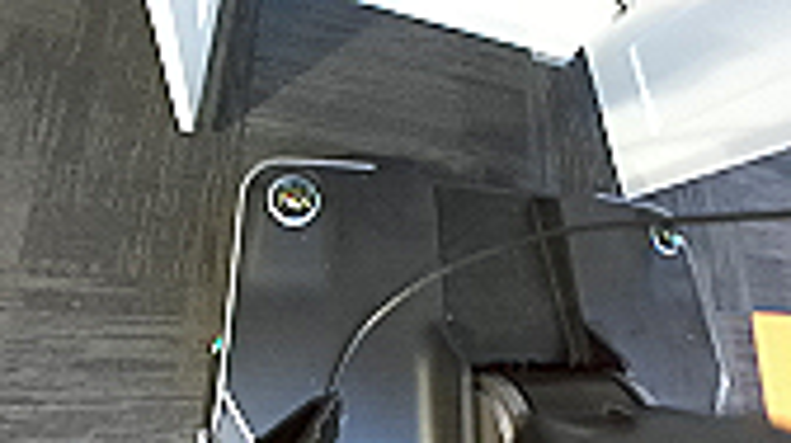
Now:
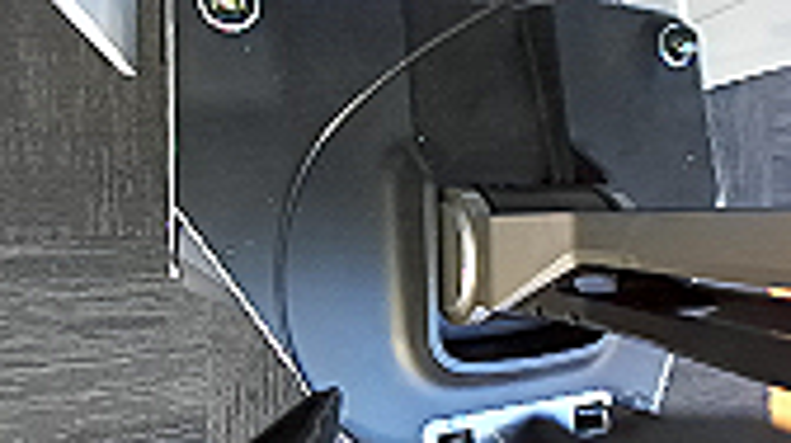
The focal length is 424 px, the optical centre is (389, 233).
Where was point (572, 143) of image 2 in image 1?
[586, 325]
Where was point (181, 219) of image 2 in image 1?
[228, 402]
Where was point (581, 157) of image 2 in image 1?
[596, 341]
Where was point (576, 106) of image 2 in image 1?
[587, 289]
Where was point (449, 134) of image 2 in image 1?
[475, 313]
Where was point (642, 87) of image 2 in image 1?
[641, 272]
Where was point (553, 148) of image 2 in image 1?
[568, 327]
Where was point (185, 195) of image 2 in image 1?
[236, 379]
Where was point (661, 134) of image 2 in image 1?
[663, 315]
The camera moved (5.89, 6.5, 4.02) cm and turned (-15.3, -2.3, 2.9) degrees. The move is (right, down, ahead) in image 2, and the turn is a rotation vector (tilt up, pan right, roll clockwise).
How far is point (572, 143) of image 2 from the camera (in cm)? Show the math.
Same point in image 1: (586, 325)
Lens distortion: small
With the camera's turn undone = (586, 325) rotated by (15.3, 2.3, -2.9) degrees = (605, 201)
Disparity in y = 201 − 143 = 58 px
Pixels from centre = 201 − 233 = -32 px
Depth = (focal length × move down − pixels from centre × move ahead) / disparity = (424 × 6.5 − (-32) × 4.02) / 58 = (2756 − (-128.64)) / 58 = 2884.64 / 58 = 49.7 cm
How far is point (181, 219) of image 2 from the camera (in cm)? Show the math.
Same point in image 1: (228, 402)
Lens distortion: small
With the camera's turn undone = (228, 402) rotated by (15.3, 2.3, -2.9) degrees = (263, 286)
Disparity in x = 263 − 181 = 82 px
Pixels from centre = 263 − 389 = -126 px
Depth = (focal length × move right − pixels from centre × move ahead) / disparity = (424 × 5.89 − (-126) × 4.02) / 82 = (2497.36 − (-506.52)) / 82 = 3003.88 / 82 = 36.6 cm
